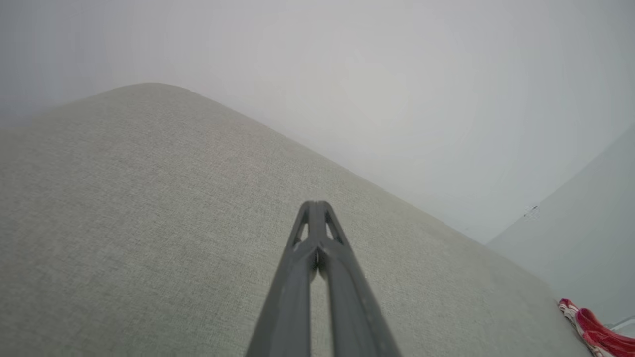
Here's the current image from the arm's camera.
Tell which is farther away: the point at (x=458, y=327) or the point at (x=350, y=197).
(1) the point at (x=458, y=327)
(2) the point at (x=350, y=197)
2
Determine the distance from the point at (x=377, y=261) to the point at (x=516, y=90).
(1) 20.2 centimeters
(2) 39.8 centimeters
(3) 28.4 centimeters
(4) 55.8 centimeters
4
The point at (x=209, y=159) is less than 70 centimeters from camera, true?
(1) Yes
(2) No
1
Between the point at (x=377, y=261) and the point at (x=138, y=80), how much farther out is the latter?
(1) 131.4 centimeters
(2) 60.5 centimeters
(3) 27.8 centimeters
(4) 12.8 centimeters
3
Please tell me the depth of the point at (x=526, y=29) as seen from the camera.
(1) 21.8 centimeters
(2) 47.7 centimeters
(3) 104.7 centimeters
2
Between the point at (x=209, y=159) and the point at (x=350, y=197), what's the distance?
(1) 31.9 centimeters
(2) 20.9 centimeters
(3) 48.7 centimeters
2
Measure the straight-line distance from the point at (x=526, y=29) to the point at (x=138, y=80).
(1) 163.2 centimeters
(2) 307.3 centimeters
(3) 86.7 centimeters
3
